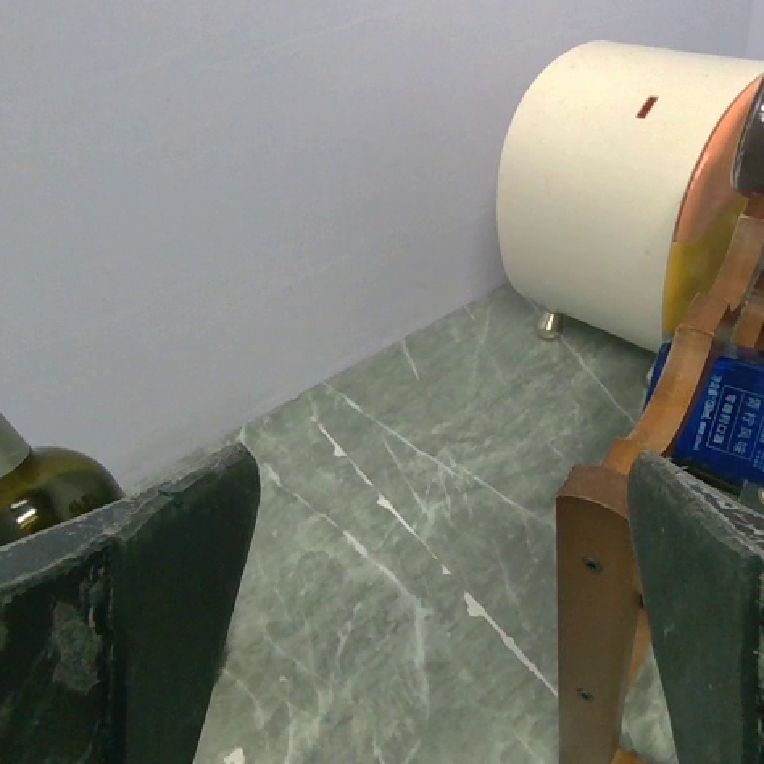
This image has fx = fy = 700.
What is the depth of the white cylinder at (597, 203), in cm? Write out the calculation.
Actual span ≈ 22.5 cm
Edges: (556, 310), (657, 48)
Apparent span = sqrt((657 - 556)^2 + (310 - 48)^2) = 281 px
Depth = focal length * actual span / apparent span = 700 * 22.5 / 281 = 56.0 cm
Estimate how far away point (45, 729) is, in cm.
7.5
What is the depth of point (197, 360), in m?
0.59
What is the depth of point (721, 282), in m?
0.34
